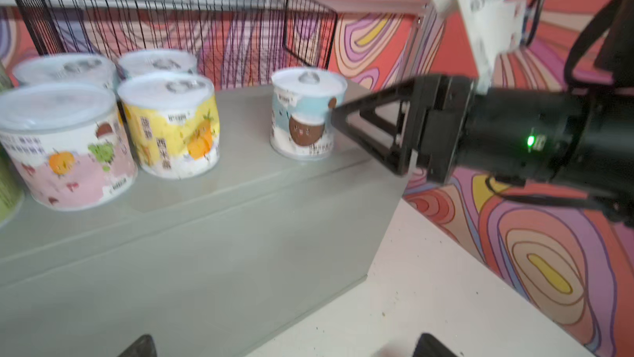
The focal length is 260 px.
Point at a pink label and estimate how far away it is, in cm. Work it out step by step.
Pixel: (76, 167)
Endpoints: (63, 131), (78, 208)
Apparent size = sqrt((78 - 63)**2 + (208 - 131)**2) = 78 px
True size ~ 5.5 cm
Depth = focal length * true size / apparent size = 260 * 5.5 / 78 = 18.3 cm
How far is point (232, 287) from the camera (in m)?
0.318
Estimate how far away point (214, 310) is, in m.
0.326
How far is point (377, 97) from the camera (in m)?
0.199
